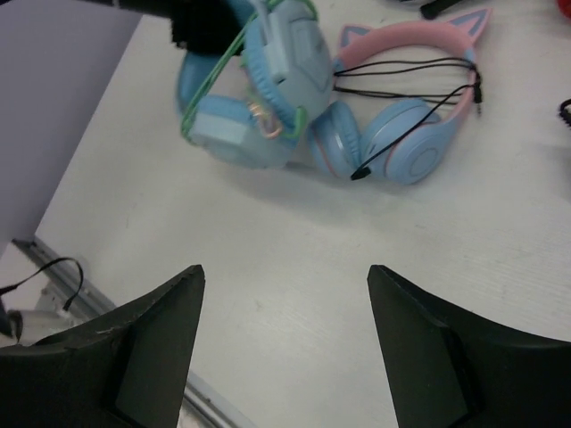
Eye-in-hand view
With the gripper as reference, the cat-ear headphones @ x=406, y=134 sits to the right.
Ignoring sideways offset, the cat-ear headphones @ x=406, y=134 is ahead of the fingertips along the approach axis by 0.182 m.
